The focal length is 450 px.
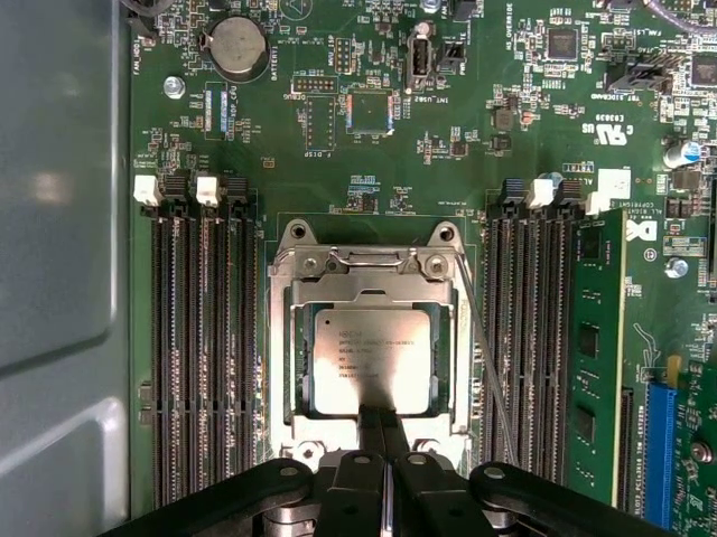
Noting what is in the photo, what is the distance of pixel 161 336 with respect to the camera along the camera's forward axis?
16.6 cm

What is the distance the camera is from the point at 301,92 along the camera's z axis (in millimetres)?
167

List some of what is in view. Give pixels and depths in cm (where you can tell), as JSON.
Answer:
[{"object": "motherboard", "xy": [337, 157], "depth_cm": 16.9}, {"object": "thin lever wire", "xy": [481, 337]}, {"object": "cpu", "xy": [370, 360], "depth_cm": 16.3}]

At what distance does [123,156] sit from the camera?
0.162 m

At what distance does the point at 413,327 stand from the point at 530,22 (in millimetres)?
127

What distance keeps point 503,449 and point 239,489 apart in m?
0.116

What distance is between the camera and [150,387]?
0.544 feet

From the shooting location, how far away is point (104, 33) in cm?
15.2

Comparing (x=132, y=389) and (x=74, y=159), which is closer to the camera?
(x=74, y=159)

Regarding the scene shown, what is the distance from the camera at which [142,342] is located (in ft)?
0.547

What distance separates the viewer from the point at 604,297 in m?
0.150

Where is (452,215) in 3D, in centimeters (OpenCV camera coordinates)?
(3.7, -2.4, 17.2)

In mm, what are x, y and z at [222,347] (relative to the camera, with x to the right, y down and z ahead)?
(-50, 27, 167)

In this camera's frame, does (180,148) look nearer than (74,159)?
No

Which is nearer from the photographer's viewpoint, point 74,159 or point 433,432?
point 74,159

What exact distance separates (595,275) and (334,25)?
0.134 metres

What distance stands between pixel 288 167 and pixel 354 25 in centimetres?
6.0

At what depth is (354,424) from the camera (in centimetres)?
16.1
